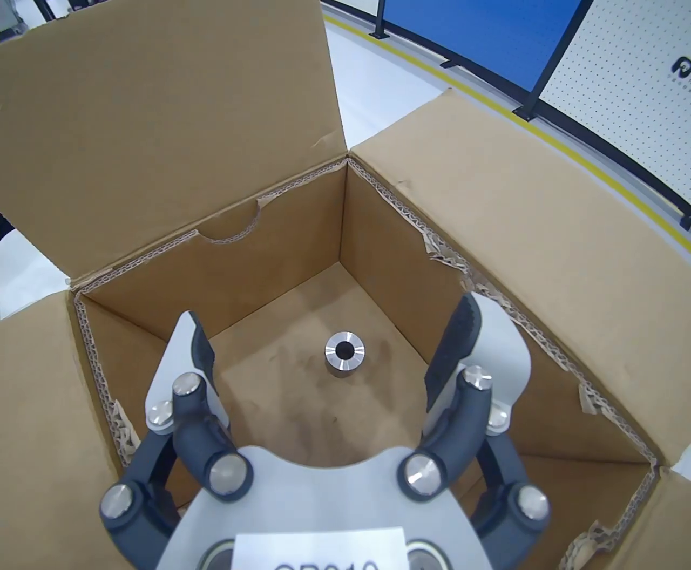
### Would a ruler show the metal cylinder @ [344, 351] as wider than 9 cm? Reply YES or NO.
NO

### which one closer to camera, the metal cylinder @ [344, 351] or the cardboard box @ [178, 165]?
The closer one is the cardboard box.

